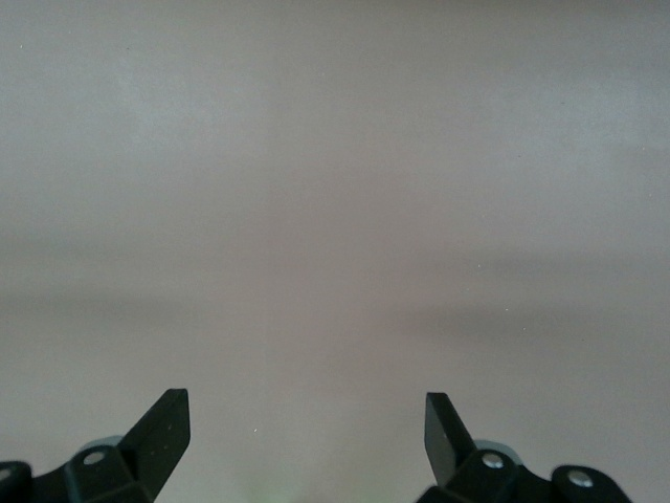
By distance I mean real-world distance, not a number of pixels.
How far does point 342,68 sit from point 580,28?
0.997 feet

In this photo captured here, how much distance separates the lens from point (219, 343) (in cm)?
60.2

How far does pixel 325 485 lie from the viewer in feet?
2.127

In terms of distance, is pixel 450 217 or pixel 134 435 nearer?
pixel 134 435

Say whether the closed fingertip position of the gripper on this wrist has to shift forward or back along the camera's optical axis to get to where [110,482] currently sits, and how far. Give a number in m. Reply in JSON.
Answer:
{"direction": "back", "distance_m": 0.066}

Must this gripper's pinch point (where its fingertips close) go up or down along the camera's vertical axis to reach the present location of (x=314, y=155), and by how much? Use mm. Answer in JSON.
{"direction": "up", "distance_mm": 191}

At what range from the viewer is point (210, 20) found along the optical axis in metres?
0.513

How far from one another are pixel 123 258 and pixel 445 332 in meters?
0.478

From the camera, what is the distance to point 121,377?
2.022ft

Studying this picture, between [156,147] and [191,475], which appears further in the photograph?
[191,475]

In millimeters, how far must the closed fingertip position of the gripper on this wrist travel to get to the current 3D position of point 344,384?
469

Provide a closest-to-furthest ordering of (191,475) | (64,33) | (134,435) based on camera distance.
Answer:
(134,435), (64,33), (191,475)

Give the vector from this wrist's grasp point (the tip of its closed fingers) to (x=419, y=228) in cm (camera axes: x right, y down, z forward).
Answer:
(12.4, -9.3, 39.9)

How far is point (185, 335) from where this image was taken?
60.1 cm

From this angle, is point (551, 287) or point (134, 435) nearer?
point (134, 435)

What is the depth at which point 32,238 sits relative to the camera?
0.574 m

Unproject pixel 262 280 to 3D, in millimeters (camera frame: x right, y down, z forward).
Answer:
(-108, 39, 581)

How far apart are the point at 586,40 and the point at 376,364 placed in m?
0.516

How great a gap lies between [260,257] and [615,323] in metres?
0.522

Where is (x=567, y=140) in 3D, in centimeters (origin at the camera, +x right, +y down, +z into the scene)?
(30.7, -14.9, 53.5)

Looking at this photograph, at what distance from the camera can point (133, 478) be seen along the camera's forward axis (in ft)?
0.370

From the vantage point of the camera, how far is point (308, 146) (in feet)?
1.780

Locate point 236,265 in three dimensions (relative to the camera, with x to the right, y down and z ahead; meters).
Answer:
(-0.145, 0.018, 0.578)

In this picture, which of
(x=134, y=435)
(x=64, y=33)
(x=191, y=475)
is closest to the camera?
(x=134, y=435)

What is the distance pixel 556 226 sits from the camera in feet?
1.832

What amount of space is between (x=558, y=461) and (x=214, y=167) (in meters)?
0.682

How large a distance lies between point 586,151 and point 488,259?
0.192m
